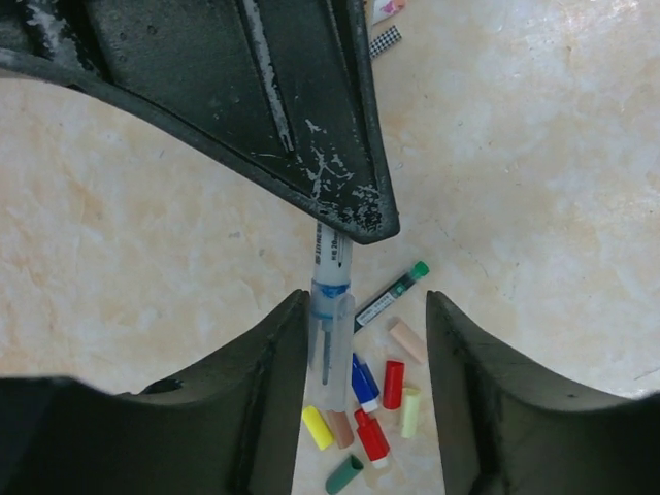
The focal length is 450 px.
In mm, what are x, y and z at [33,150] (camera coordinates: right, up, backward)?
(-262, 87, -416)

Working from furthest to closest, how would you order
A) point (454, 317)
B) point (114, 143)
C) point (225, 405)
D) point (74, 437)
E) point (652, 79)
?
point (114, 143)
point (652, 79)
point (454, 317)
point (225, 405)
point (74, 437)

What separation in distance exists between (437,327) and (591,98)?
0.199m

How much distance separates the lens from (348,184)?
0.117 m

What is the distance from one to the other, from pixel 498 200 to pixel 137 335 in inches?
12.03

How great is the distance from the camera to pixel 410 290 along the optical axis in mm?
291

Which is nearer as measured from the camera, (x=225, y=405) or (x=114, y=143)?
(x=225, y=405)

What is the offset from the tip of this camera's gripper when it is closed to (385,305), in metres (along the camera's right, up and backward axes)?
(0.024, -0.019, -0.143)

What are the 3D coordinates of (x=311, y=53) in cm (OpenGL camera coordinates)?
(-0.4, 4.6, -10.6)

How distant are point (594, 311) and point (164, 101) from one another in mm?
252

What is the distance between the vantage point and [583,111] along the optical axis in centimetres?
24.4

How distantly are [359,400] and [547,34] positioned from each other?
10.10 inches

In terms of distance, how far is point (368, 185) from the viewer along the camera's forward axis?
0.118 meters

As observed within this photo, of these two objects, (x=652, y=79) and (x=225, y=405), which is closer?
(x=225, y=405)

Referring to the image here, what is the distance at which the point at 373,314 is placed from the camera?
295 mm

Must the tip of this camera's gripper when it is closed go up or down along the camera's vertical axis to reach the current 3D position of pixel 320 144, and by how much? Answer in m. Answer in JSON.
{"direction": "up", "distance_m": 0.045}

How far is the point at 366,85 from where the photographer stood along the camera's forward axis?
10.7 centimetres

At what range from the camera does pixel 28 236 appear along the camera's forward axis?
0.426m

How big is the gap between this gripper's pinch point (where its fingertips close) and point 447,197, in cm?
15.2

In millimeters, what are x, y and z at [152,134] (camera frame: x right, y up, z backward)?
(-139, 89, -364)

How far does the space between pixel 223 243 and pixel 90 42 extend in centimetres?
25.5

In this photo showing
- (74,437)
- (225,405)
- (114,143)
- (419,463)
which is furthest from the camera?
(114,143)

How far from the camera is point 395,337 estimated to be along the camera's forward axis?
286 mm

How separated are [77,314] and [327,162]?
37.6 centimetres

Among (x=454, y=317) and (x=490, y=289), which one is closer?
(x=454, y=317)

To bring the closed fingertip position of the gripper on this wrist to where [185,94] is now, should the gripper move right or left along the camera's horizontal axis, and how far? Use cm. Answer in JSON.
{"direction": "left", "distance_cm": 4.6}

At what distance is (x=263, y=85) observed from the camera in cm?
10.6
